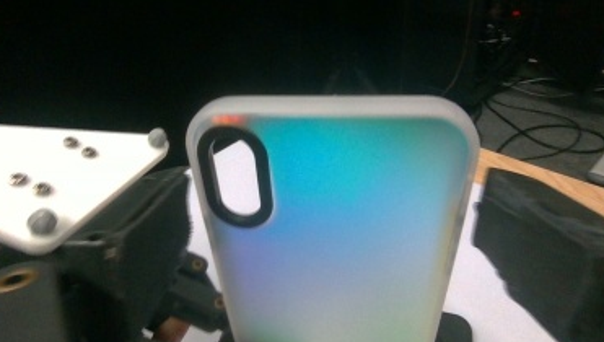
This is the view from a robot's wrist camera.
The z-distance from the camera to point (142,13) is 0.98 m.
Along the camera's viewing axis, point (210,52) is 1.19 m out.
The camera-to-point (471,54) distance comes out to 1.39 m.
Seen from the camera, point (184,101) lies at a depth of 1.18 m.
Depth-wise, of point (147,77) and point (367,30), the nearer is point (147,77).
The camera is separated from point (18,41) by 0.79 m.
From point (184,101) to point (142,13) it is 0.30 m.
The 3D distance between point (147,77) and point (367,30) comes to 0.89 m.
